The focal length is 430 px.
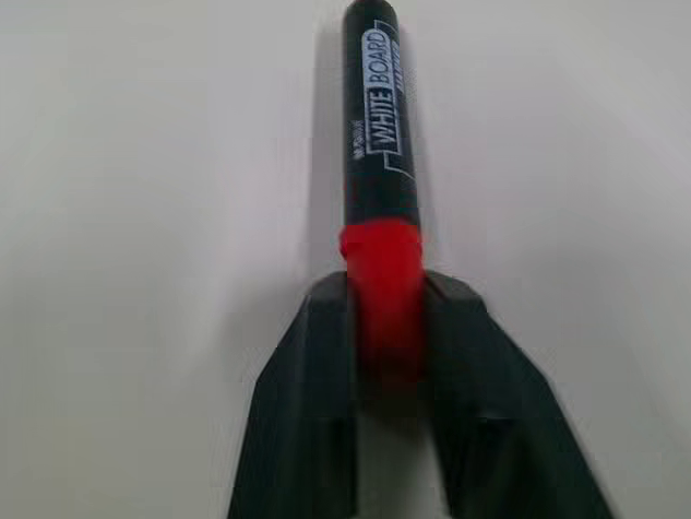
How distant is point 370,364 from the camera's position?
80mm

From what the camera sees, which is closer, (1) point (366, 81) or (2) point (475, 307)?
(2) point (475, 307)

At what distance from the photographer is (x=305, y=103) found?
139 millimetres

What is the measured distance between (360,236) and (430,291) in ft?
0.062

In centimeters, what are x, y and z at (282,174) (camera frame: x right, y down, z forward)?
(-1.8, -2.5, 12.4)

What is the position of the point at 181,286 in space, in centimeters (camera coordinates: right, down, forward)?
(-4.1, 0.7, 10.8)

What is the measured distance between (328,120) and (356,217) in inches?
2.09

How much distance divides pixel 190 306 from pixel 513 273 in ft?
0.264

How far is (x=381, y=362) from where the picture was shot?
3.15 inches

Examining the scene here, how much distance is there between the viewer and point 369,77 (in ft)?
0.361

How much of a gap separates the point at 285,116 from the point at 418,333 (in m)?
0.087

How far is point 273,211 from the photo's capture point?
0.388 feet

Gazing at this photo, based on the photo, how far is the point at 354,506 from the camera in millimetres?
67

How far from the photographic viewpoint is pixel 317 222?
0.115 metres

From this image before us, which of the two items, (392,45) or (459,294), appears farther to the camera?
(392,45)

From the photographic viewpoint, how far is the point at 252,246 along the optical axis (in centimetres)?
11.4

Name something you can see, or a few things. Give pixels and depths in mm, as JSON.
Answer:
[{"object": "red marker", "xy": [380, 150], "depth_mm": 100}]
